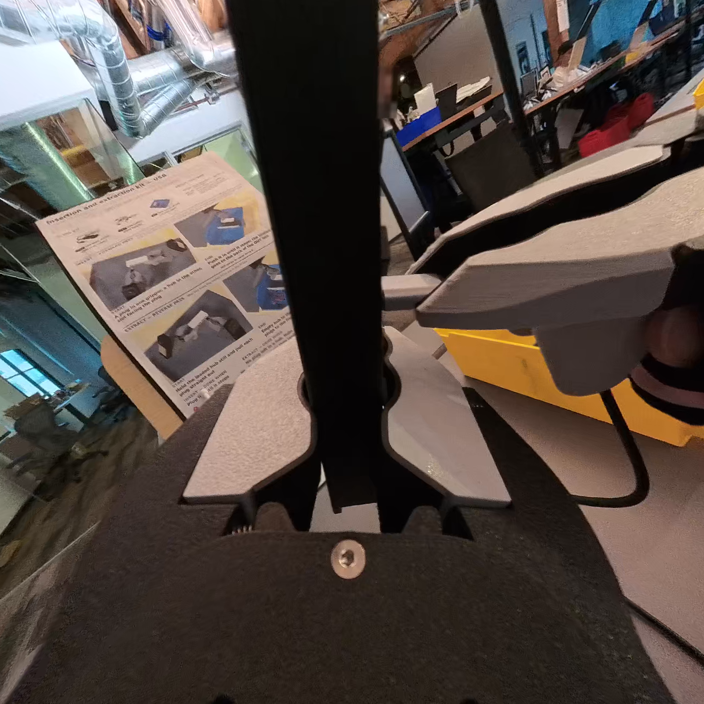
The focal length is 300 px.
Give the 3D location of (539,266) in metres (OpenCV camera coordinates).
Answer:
(0.045, -0.021, 0.071)

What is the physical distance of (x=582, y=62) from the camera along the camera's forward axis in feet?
12.154

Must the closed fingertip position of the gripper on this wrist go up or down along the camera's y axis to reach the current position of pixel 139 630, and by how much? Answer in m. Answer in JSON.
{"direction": "down", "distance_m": 0.047}

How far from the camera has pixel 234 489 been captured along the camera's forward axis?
0.063 metres

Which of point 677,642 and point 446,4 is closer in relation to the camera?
point 677,642

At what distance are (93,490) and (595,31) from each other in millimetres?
8228

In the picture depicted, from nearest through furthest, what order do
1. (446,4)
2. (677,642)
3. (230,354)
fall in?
1. (677,642)
2. (230,354)
3. (446,4)

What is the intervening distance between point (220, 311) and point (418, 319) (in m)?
0.376

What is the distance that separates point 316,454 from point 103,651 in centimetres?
4.5

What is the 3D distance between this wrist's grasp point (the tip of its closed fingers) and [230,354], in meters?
0.307

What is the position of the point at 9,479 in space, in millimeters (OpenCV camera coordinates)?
(-4164, 1548, 3589)

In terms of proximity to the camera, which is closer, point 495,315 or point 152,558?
point 152,558

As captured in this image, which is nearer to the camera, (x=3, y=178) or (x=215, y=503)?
(x=215, y=503)

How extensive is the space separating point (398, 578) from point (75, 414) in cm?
640.0

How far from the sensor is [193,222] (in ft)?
1.429

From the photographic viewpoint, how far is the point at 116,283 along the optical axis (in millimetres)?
384

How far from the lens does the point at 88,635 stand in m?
0.043

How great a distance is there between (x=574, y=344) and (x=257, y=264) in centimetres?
42.1

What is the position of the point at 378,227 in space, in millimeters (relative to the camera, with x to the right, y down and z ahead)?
(5, -24, 57)

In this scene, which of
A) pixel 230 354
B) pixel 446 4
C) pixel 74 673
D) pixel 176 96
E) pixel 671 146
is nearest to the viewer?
pixel 74 673

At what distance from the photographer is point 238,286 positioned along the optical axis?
16.49 inches

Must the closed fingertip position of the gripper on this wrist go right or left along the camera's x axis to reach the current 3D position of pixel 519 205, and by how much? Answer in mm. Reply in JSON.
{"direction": "right", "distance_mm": 57}

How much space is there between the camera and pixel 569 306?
0.071 meters

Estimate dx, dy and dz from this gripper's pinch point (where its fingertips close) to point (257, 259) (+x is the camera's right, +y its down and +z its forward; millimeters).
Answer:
(-137, -127, 290)

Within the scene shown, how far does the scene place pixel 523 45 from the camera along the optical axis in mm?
4374

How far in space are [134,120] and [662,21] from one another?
634.8cm

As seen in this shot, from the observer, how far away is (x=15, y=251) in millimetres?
4677
